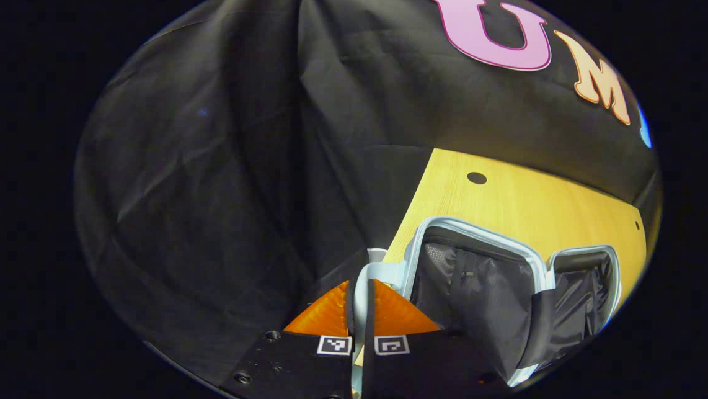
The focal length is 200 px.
What's the z-distance of the surface at x=499, y=100 from the camera?
A: 17.5 centimetres
B: 33.3 centimetres
B
Camera distance of the surface at x=481, y=216?
A: 33.2 centimetres
B: 21.2 centimetres
A
Compare the surface at x=318, y=201 with the surface at x=346, y=222: which one is closer to the camera?
A: the surface at x=346, y=222
B: the surface at x=318, y=201
B
The surface at x=297, y=59 and the surface at x=455, y=159: distance?
A: 56.1 centimetres
B: 106.8 centimetres
A
What depth does the camera see the surface at x=297, y=59 at?
A: 41.8 centimetres
B: 26.0 centimetres
C: 108.1 centimetres
D: 67.2 centimetres
A
Could you estimate how far the surface at x=400, y=118 is from the camera?
A: 86.1 centimetres
B: 52.4 centimetres
B
